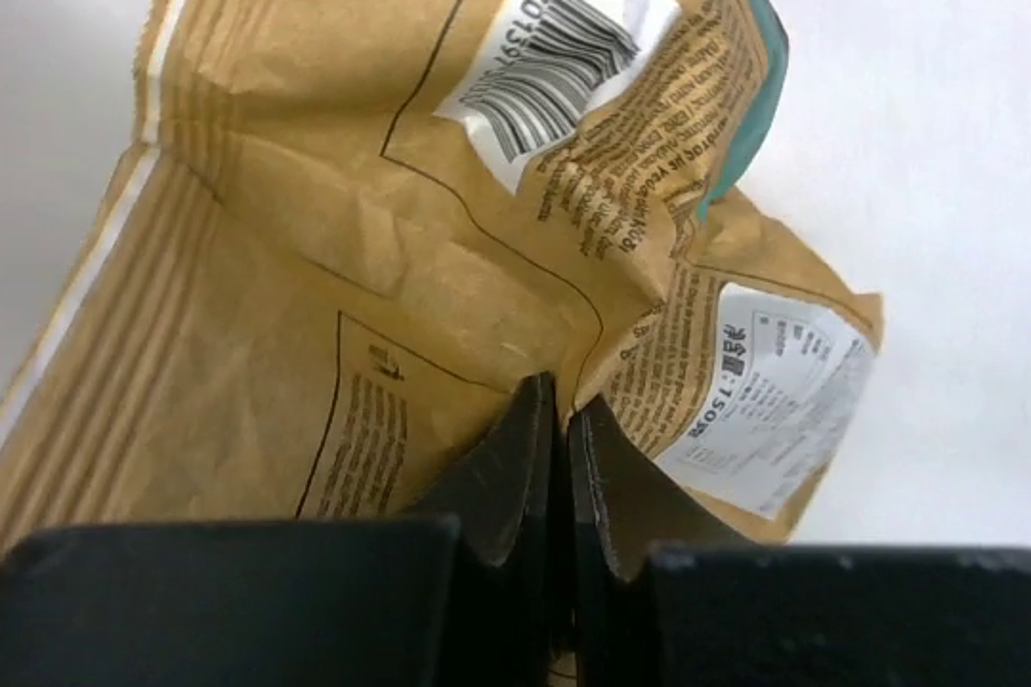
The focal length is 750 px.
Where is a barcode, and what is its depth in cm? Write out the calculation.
Position in the image: (535, 102)
Edges: (498, 144), (598, 11)
Size in the image = sqrt((598 - 498)^2 + (144 - 11)^2) = 166 px
Real size ≈ 2.5 cm
Distance = focal length * real size / size in the image = 750 * 2.5 / 166 = 11.3 cm
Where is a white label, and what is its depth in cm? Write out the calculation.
Position in the image: (581, 21)
Edges: (492, 22), (614, 98)
Size in the image = sqrt((614 - 492)^2 + (98 - 22)^2) = 144 px
Real size ≈ 2.2 cm
Distance = focal length * real size / size in the image = 750 * 2.2 / 144 = 11.5 cm
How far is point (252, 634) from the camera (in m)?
0.031
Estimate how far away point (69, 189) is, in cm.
24.5
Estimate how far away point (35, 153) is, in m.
0.241
